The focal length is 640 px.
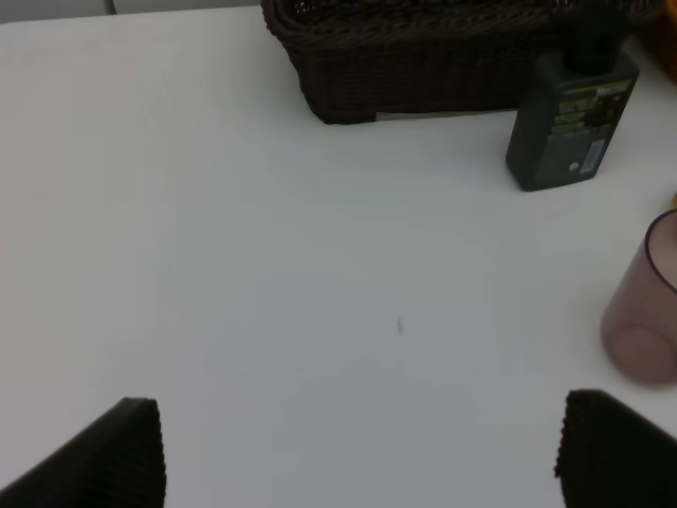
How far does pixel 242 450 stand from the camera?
38.2 cm

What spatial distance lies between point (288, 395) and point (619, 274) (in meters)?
0.25

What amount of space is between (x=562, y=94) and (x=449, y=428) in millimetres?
231

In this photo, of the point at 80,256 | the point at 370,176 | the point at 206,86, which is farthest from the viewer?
the point at 206,86

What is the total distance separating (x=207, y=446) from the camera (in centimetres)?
38.4

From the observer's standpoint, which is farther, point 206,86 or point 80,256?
point 206,86

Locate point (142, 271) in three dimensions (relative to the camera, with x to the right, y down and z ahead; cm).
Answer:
(-14.0, 1.6, 46.4)

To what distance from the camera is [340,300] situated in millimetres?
449

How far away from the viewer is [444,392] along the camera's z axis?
1.331 ft

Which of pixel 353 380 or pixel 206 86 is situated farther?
pixel 206 86

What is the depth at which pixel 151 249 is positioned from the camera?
47.8 cm

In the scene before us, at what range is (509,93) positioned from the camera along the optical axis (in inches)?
21.43

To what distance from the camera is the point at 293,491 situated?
1.205 ft

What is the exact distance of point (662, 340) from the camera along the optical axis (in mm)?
357

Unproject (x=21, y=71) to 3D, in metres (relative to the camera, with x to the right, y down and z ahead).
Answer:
(-0.296, -0.167, 0.611)

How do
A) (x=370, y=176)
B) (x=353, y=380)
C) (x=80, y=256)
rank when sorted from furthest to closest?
(x=370, y=176), (x=80, y=256), (x=353, y=380)

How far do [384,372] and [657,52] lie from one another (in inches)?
16.72

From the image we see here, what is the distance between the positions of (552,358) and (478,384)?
5.4cm

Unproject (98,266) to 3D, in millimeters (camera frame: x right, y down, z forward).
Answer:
(-172, 12, 468)

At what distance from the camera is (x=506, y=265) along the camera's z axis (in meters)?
0.47

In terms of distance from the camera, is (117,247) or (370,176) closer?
(117,247)

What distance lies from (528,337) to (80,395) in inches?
11.42

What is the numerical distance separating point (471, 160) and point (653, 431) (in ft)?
1.51
